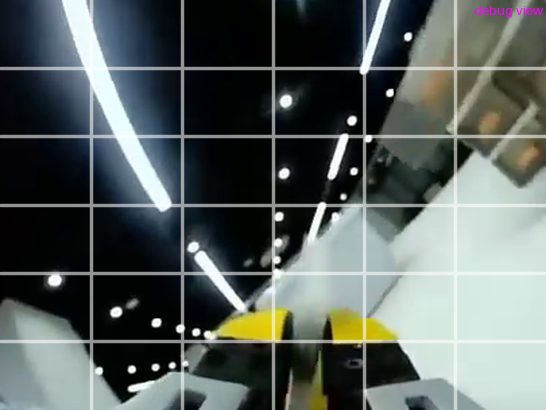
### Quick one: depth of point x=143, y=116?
Roughly 2.34 meters.

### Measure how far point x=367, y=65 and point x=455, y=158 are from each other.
Roughly 2.56 meters.

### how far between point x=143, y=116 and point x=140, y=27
Roughly 0.84 meters.

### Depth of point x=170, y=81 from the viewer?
Roughly 2.25 meters.

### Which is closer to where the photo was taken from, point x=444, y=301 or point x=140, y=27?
Point x=444, y=301.

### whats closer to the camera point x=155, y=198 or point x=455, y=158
Point x=155, y=198.

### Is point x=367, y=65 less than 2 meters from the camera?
No.

